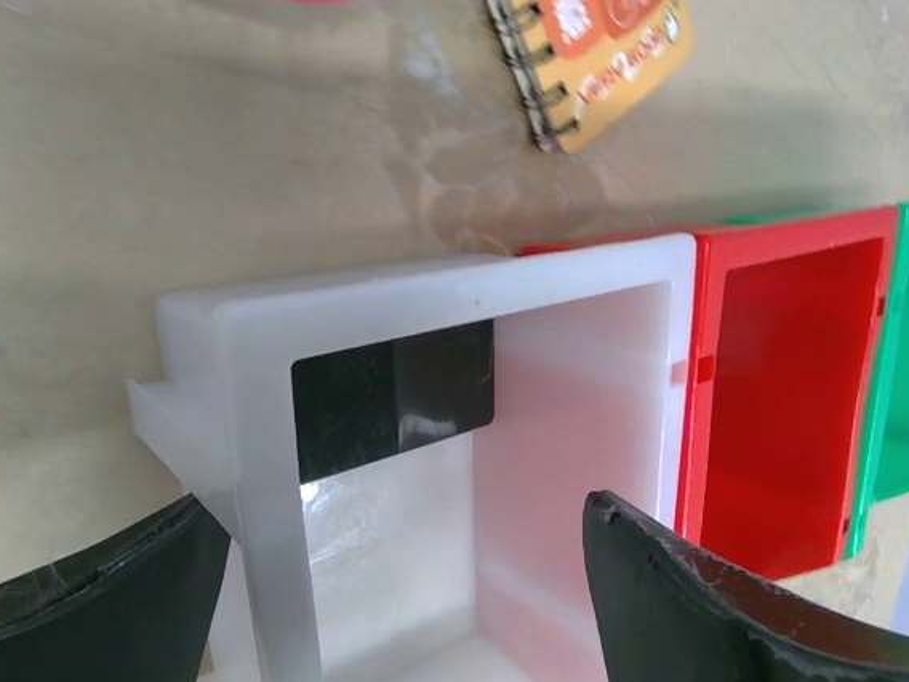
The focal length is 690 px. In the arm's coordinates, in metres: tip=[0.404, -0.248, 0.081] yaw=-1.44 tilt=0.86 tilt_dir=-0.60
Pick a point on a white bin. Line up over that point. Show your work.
White bin: pixel (263, 481)
Spot straight below the gripper: (299, 449)
Error right in the image ≈ -0.035 m
Error up in the image ≈ 0.018 m (measured in the arm's xy plane; from this camera angle, the point appears below the landing spot)
Image right, in the arm's axes = (cos(yaw), sin(yaw)) = (cos(-1.44), sin(-1.44)) = (0.130, -0.991)
Image up, in the arm's axes = (-sin(yaw), cos(yaw)) = (0.991, 0.130)
Move = error right × image right + error up × image up = -0.035 × (0.130, -0.991) + 0.018 × (0.991, 0.130) = (0.013, 0.037) m
New position = tip + move = (0.404, -0.248) + (0.013, 0.037) = (0.417, -0.211) m
Length of the move = √(0.013² + 0.037²) = 0.039 m
Lined up to begin with (within 0.02 m)? 0.039 ≥ 0.02, so no
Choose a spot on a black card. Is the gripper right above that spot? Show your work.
Black card: pixel (391, 409)
Spot straight below the gripper: (299, 449)
Error right in the image ≈ 0.030 m
Error up in the image ≈ 0.007 m
Image right, in the arm's axes = (cos(yaw), sin(yaw)) = (cos(-1.44), sin(-1.44)) = (0.130, -0.991)
Image up, in the arm's axes = (-sin(yaw), cos(yaw)) = (0.991, 0.130)
Move = error right × image right + error up × image up = 0.030 × (0.130, -0.991) + 0.007 × (0.991, 0.130) = (0.011, -0.029) m
New position = tip + move = (0.404, -0.248) + (0.011, -0.029) = (0.415, -0.277) m
Length of the move = √(0.011² + (-0.029)²) = 0.031 m
Lined up (within 0.02 m)? 0.031 ≥ 0.02, so no
